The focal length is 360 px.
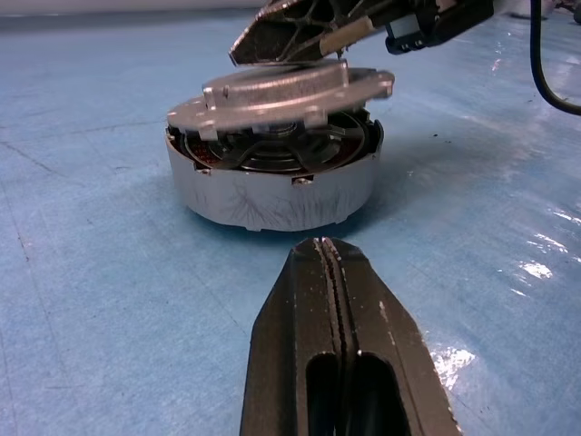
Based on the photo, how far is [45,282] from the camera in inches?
4.90

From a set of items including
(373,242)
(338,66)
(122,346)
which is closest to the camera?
(122,346)

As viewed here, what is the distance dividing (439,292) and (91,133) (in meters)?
0.216

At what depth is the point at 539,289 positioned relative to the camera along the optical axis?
133 mm

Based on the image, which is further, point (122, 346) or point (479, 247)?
point (479, 247)

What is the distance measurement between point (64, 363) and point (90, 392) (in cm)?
1.3

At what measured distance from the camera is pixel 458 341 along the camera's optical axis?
113 mm

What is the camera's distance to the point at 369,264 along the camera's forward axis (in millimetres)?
79

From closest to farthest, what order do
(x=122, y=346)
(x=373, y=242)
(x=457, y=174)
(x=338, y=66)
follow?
(x=122, y=346)
(x=338, y=66)
(x=373, y=242)
(x=457, y=174)

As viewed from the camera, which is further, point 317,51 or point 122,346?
point 317,51

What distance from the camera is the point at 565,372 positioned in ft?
0.349

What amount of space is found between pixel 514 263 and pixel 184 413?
133 millimetres

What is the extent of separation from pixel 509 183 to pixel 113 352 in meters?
0.204

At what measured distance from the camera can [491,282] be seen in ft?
0.442

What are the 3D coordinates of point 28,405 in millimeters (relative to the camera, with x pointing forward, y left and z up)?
(92, 68, -48)

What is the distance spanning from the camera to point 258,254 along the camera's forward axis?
14.0 centimetres

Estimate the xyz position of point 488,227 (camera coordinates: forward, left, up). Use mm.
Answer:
(162, -91, -3)

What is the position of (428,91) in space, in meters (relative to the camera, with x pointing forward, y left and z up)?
(0.315, -0.124, 0.115)

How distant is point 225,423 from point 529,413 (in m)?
0.082

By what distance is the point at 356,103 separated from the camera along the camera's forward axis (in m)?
0.126

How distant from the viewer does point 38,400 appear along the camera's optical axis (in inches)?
3.66

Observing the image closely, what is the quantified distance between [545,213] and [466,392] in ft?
0.385

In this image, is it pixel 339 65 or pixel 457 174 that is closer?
pixel 339 65
